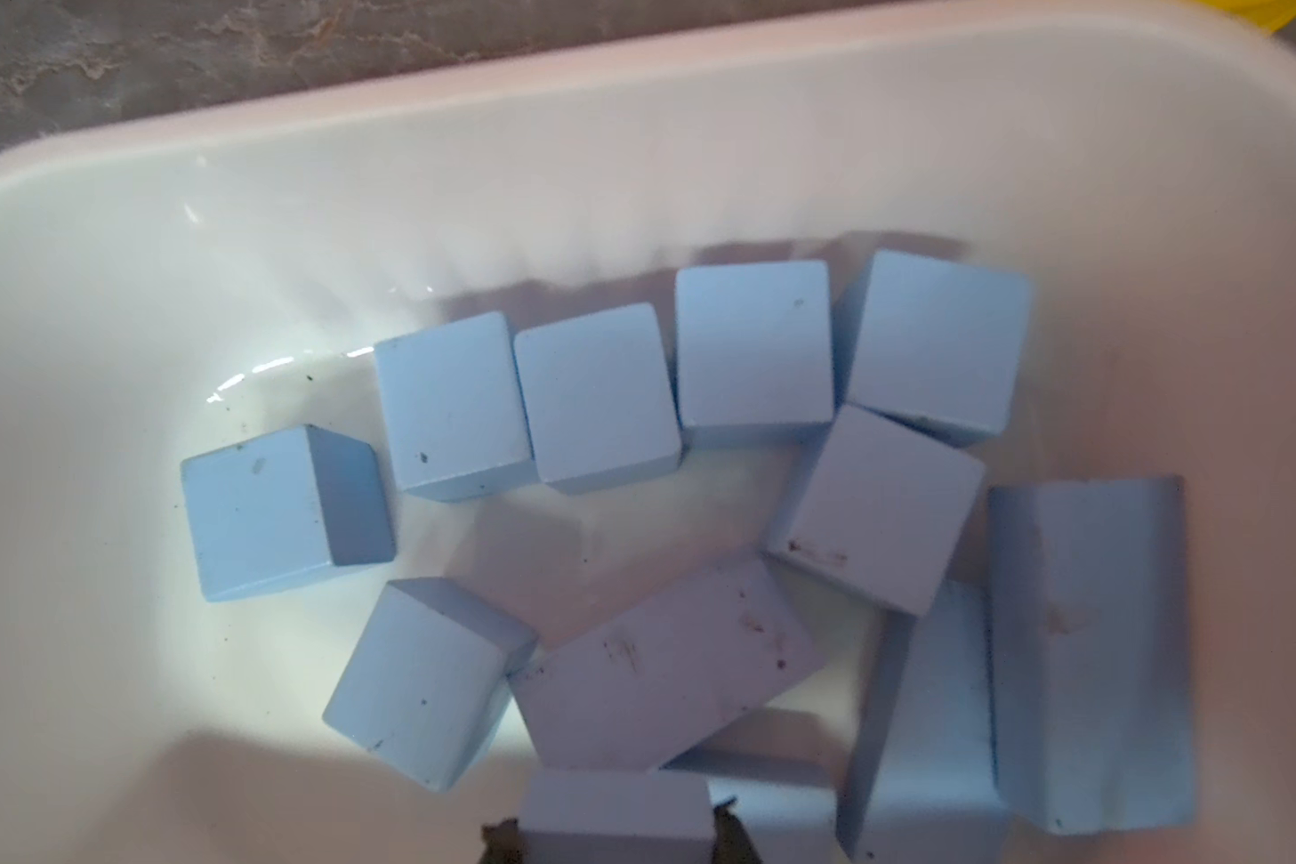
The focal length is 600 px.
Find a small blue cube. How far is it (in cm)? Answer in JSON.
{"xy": [590, 365], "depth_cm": 12.0}
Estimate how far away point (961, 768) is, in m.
0.125
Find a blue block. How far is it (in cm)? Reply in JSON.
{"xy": [1088, 543], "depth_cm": 10.8}
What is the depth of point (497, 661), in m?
0.120
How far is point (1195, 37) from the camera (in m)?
0.081
